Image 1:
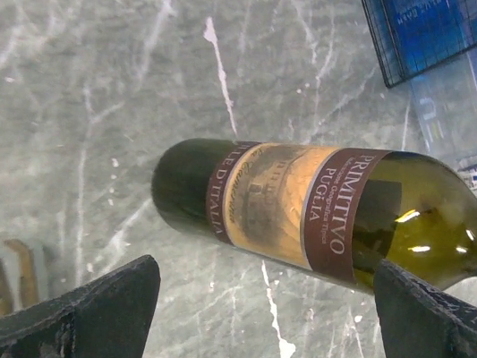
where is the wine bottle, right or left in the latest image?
right
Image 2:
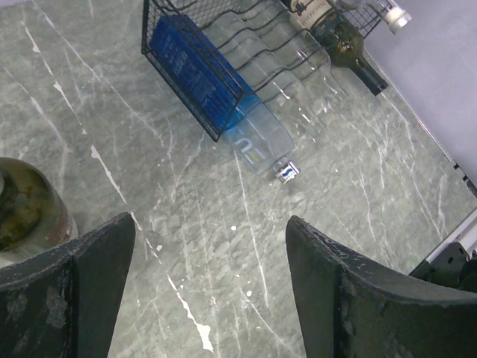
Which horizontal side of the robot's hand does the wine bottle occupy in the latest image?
left
